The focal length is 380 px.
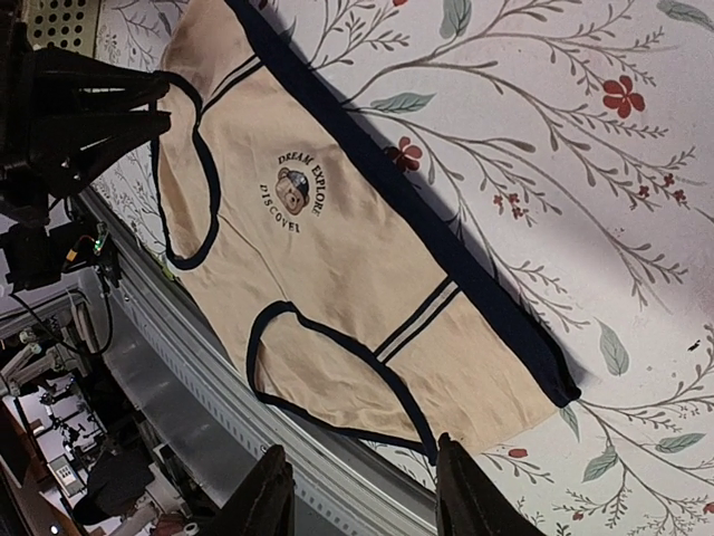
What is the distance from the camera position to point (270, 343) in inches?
9.86

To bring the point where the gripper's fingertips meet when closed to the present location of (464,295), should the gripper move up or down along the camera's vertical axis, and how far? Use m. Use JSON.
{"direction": "up", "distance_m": 0.040}

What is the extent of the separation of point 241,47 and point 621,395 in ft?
0.826

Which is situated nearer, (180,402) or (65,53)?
(65,53)

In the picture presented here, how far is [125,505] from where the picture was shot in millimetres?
1815

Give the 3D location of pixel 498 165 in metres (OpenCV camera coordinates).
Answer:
(0.051, -0.036, 0.130)

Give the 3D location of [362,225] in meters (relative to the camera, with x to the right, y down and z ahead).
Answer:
(0.001, -0.018, 0.170)

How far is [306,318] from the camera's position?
0.680 ft

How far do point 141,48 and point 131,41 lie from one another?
2.5cm

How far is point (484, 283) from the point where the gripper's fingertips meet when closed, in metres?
0.085

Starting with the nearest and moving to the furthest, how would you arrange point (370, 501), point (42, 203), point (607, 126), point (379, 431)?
point (607, 126), point (42, 203), point (379, 431), point (370, 501)

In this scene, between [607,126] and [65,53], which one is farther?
[65,53]

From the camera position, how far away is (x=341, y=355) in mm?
214

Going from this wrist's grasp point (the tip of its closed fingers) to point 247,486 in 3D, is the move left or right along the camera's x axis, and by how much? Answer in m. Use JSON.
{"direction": "left", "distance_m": 0.025}

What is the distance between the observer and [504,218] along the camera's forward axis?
13.5 centimetres

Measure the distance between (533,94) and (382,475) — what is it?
0.254 metres

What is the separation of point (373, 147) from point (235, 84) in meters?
0.088

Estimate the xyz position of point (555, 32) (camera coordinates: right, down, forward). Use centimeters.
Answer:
(6.6, -7.8, 9.9)

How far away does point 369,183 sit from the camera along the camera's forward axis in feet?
0.523

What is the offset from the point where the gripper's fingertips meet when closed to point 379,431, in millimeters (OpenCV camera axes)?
(12, 52, 131)

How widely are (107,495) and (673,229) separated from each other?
296.4cm

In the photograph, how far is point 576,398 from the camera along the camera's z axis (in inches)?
5.26

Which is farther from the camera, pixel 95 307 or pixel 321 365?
pixel 95 307

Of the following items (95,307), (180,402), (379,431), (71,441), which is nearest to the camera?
(379,431)

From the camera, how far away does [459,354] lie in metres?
0.169

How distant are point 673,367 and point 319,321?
0.557 feet

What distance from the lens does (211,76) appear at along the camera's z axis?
7.97 inches
